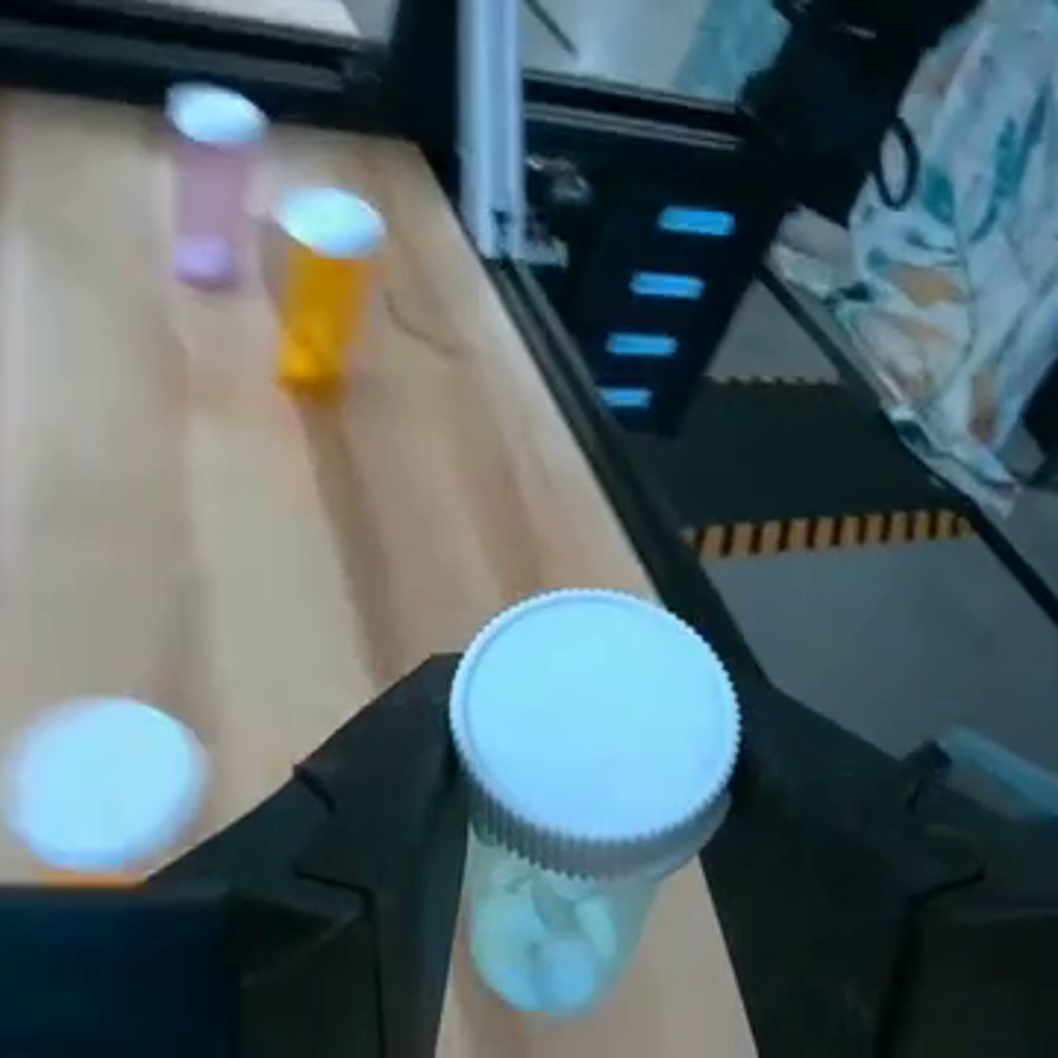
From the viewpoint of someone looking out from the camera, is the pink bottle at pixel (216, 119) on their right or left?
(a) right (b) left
(b)
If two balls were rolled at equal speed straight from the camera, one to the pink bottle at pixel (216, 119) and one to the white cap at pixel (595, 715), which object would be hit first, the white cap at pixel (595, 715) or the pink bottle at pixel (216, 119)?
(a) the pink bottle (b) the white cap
(b)
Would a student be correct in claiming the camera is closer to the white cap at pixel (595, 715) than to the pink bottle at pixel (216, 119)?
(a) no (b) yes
(b)
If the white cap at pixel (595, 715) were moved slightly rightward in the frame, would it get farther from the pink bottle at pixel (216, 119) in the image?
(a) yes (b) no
(a)
